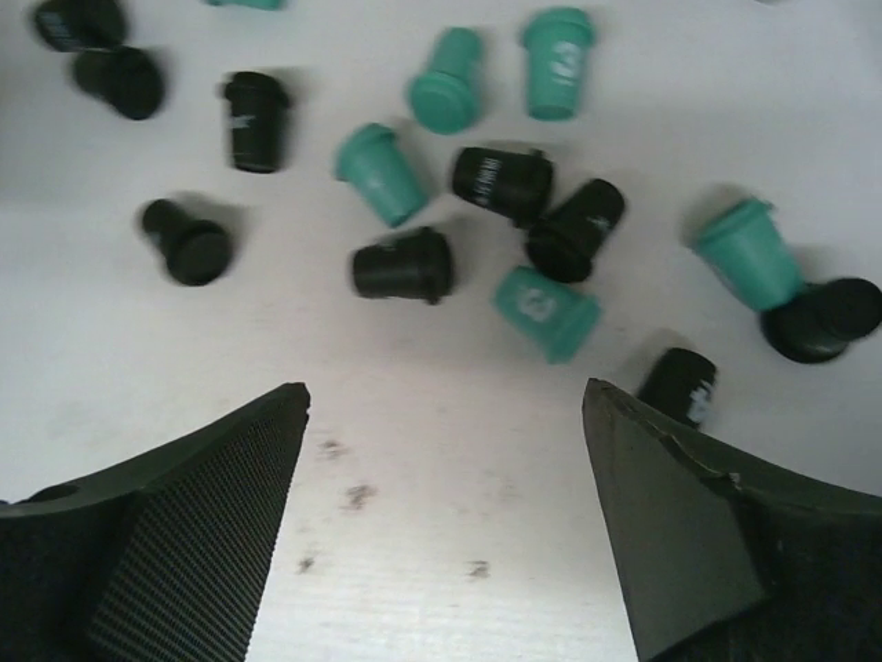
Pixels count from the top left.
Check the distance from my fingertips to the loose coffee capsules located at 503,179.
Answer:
From the fingertips, the distance to the loose coffee capsules located at 503,179 comes to 0.131 m.
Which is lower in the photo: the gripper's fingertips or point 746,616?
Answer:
In the photo, point 746,616 appears lower than the gripper's fingertips.
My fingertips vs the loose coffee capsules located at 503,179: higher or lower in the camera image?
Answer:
The fingertips are lower in the camera image.
